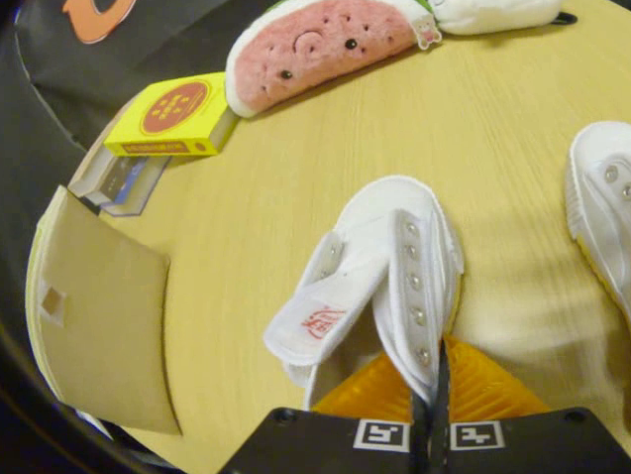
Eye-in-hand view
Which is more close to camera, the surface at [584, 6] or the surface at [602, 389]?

the surface at [602, 389]

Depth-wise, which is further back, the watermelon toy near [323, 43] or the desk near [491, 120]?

the watermelon toy

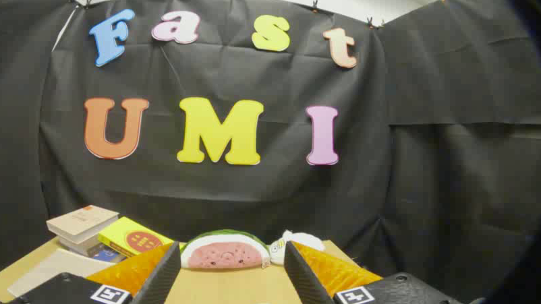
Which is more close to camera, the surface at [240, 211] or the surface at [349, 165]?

the surface at [240, 211]

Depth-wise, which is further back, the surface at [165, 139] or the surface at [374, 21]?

the surface at [374, 21]

